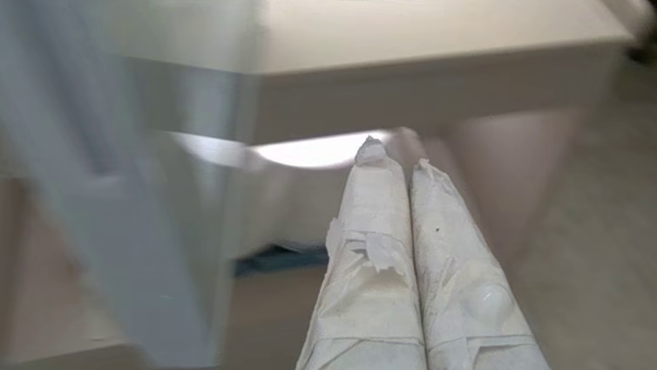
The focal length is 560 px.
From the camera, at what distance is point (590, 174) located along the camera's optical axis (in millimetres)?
1664

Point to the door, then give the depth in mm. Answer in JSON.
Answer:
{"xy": [85, 190], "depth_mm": 215}

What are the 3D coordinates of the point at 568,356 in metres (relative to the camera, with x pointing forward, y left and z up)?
(1.313, -0.579, -0.413)

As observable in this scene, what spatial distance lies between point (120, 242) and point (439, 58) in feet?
1.349

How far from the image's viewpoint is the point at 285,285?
957mm

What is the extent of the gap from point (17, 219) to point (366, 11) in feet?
2.403

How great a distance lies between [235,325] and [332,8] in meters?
0.535

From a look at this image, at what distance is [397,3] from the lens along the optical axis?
623 mm

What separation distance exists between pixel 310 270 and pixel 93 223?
0.759 meters

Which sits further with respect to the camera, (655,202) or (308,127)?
(655,202)

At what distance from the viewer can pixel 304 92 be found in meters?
0.569

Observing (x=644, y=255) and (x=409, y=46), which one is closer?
(x=409, y=46)

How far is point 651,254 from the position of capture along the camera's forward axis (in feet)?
4.938

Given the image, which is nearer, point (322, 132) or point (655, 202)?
point (322, 132)

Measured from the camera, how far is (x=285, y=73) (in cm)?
54.6

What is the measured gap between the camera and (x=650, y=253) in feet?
4.939

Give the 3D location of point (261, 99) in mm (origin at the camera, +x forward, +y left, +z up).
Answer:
(561, 64, 82)

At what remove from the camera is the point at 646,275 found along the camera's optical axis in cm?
146.5
